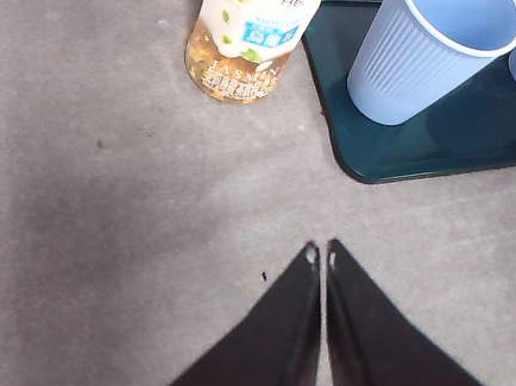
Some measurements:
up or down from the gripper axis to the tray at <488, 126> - down
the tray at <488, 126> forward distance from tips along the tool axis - 29.1 cm
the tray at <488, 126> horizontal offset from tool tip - right: 12.7 cm
